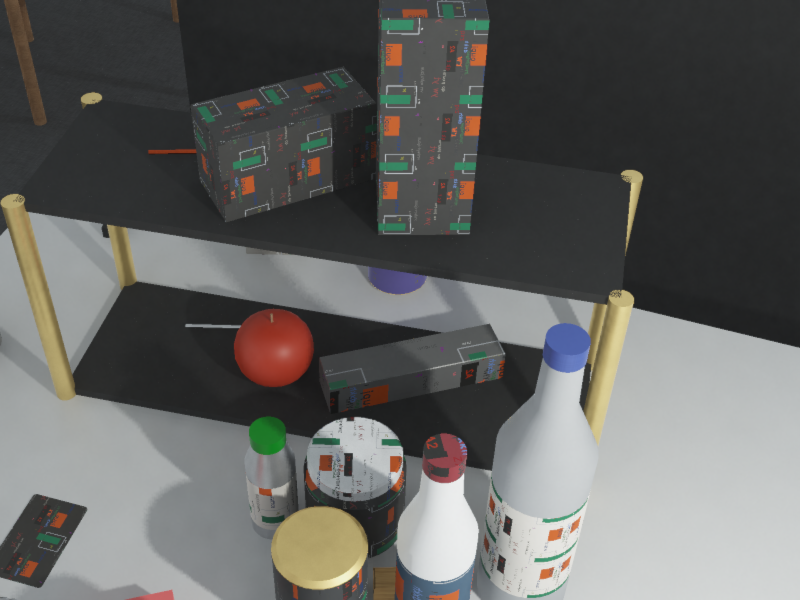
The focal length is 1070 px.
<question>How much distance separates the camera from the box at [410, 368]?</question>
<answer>1040 mm or so.</answer>
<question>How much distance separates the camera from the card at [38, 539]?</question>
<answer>941 mm or so.</answer>
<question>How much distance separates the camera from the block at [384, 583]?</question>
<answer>895 mm or so.</answer>
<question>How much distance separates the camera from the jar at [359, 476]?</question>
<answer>878 mm or so.</answer>
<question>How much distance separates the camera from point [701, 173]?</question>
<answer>1437 mm or so.</answer>
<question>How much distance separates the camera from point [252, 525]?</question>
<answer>956 mm or so.</answer>
